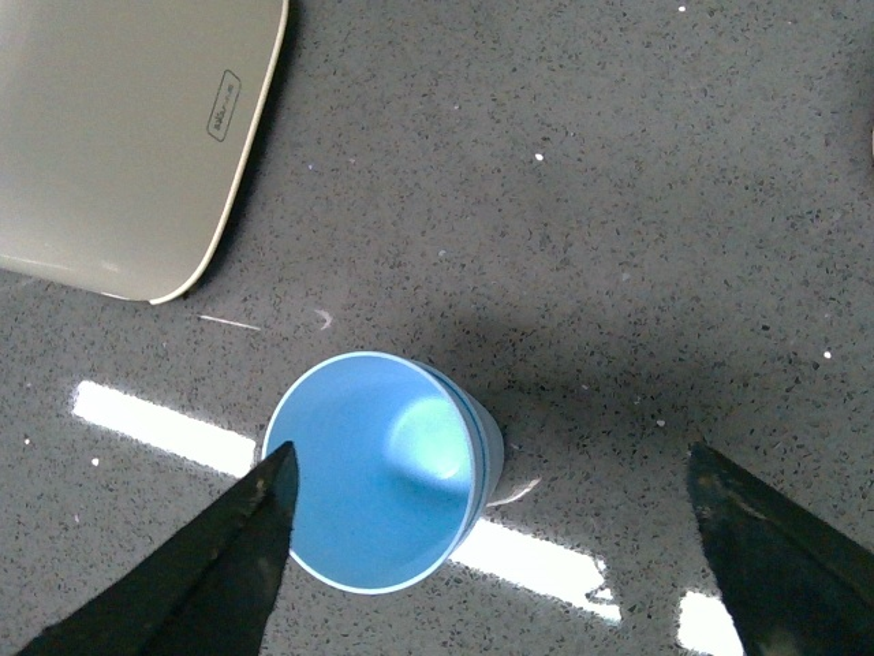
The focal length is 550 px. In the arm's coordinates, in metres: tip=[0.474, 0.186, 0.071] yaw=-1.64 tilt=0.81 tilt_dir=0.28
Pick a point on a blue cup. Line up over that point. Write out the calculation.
Blue cup: at (399, 451)
Where the gripper would land: (571, 461)
Error right in the image ≈ -0.081 m
Error up in the image ≈ 0.002 m
Image right, in the arm's axes = (cos(yaw), sin(yaw)) = (cos(-1.64), sin(-1.64)) = (-0.069, -0.998)
Image up, in the arm's axes = (-sin(yaw), cos(yaw)) = (0.998, -0.069)
Move = error right * image right + error up * image up = -0.081 * (-0.069, -0.998) + 0.002 * (0.998, -0.069) = (0.008, 0.081) m
New position = tip + move = (0.474, 0.186) + (0.008, 0.081) = (0.482, 0.267) m
Distance to move = sqrt(0.008^2 + 0.081^2) = 0.081 m
Lined up already (within 0.02 m)? 0.081 >= 0.02, so no
